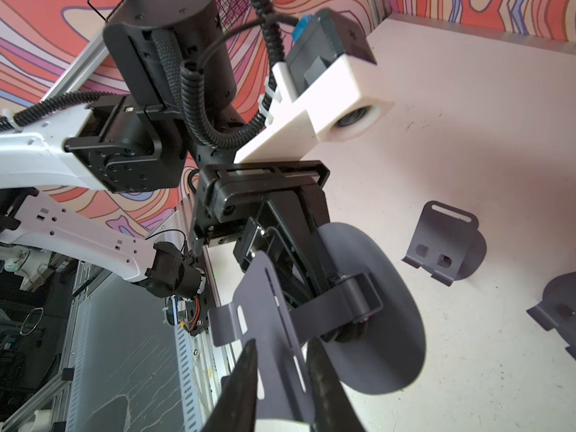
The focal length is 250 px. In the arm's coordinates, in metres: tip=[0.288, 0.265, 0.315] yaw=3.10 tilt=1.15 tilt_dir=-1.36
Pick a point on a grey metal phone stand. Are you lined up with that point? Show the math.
Grey metal phone stand: pixel (446, 249)
Spot straight below the gripper: (285, 352)
Offset right in the picture ≈ 0.094 m
Offset up in the picture ≈ 0.130 m
Picture right, in the arm's axes = (cos(yaw), sin(yaw)) = (cos(3.10), sin(3.10)) = (-0.999, 0.042)
Picture up, in the arm's axes = (-sin(yaw), cos(yaw)) = (-0.042, -0.999)
Move = offset right × picture right + offset up × picture up = 0.094 × (-0.999, 0.042) + 0.130 × (-0.042, -0.999) = (-0.099, -0.126) m
Target = tip + move = (0.288, 0.265) + (-0.099, -0.126) = (0.189, 0.139) m
Length of the move = √((-0.099)² + (-0.126)²) = 0.160 m
Lined up (within 0.02 m)? 0.160 ≥ 0.02, so no
